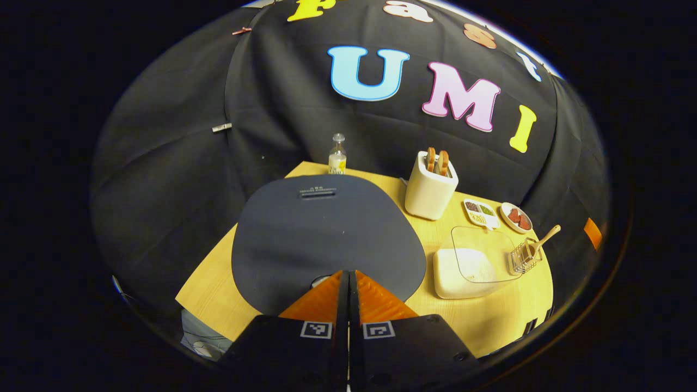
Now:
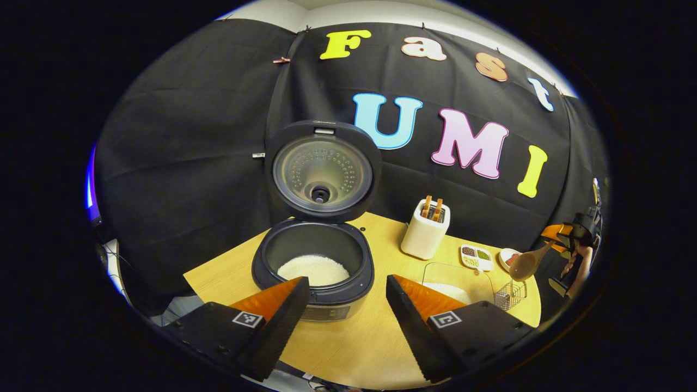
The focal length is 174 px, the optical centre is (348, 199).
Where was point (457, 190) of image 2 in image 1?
[450, 142]
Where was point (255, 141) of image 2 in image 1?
[214, 115]
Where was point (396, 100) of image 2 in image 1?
[380, 52]
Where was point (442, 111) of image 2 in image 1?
[431, 64]
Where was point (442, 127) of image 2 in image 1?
[433, 79]
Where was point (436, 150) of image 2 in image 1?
[427, 101]
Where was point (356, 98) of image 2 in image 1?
[332, 51]
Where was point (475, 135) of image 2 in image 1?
[467, 89]
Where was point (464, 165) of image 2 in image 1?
[457, 117]
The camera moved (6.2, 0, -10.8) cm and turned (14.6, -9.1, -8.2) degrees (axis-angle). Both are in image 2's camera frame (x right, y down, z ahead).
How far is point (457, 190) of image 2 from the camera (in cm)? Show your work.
In image 1: (450, 142)
Lens distortion: too large to triangulate
Depth ~ 68.0 cm
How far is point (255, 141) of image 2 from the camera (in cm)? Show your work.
In image 1: (214, 115)
Lens distortion: too large to triangulate
Depth ~ 84.5 cm
